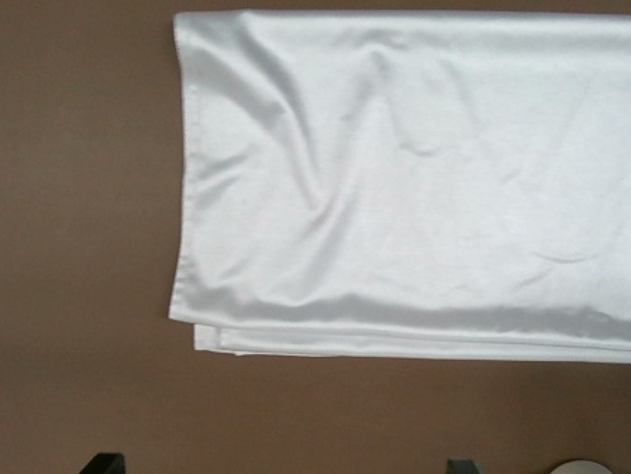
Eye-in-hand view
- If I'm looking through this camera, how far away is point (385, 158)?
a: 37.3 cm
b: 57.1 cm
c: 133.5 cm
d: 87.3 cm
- b
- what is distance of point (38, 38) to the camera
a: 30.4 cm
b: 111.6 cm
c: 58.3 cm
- c
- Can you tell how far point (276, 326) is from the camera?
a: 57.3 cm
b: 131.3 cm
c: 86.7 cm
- a
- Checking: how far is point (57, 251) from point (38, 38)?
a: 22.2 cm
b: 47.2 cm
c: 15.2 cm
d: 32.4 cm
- a
